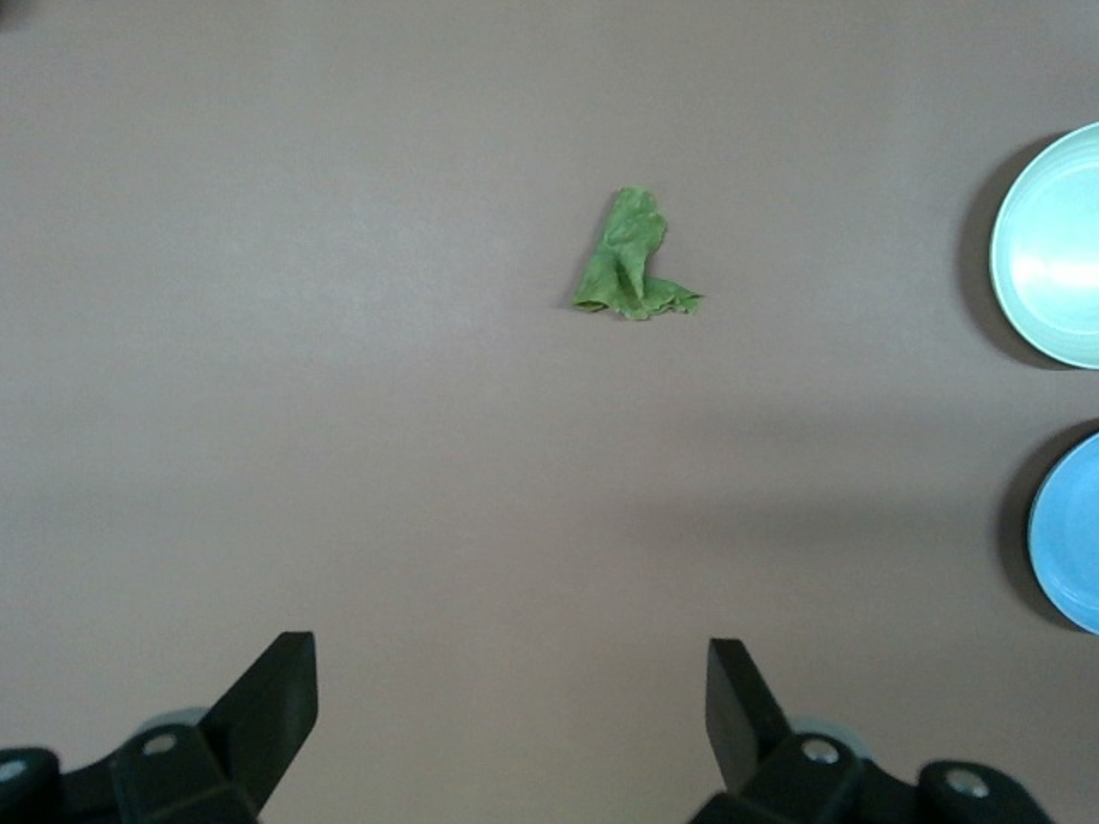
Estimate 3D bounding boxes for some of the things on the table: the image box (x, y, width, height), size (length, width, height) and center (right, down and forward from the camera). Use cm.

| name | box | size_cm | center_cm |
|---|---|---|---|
| green lettuce leaf | [572, 187, 130, 132] | [10.9, 9.9, 3.4] | [8.5, -12.4, 55.7] |

